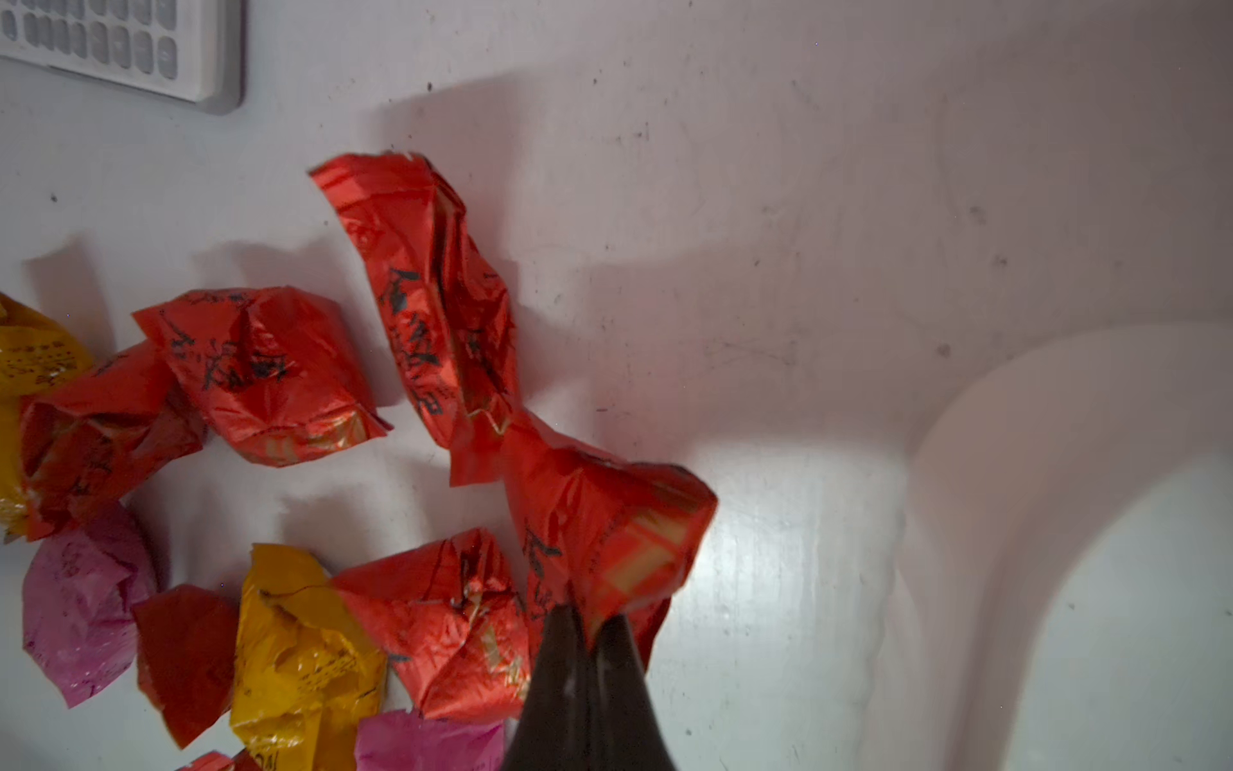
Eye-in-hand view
Q: The red sachet seen at (259, 354) is how far from the camera?
A: 151mm.
Q: Would the red sachet seen at (259, 354) make it through a 74mm-wide passage?
A: Yes.
Q: If you stretched a string from the crinkled red foil tea bag seen at (430, 601) straight to the red sachet seen at (259, 354), how long would it be?
A: 100mm.
